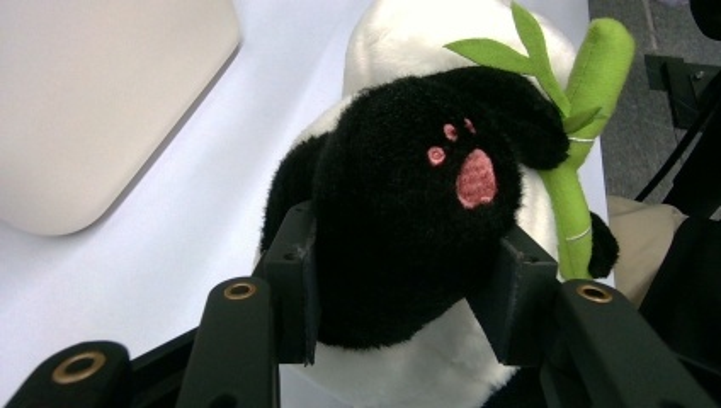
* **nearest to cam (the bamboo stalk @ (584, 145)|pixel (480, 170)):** pixel (480, 170)
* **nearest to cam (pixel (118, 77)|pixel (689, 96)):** pixel (118, 77)
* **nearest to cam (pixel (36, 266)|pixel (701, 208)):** pixel (36, 266)
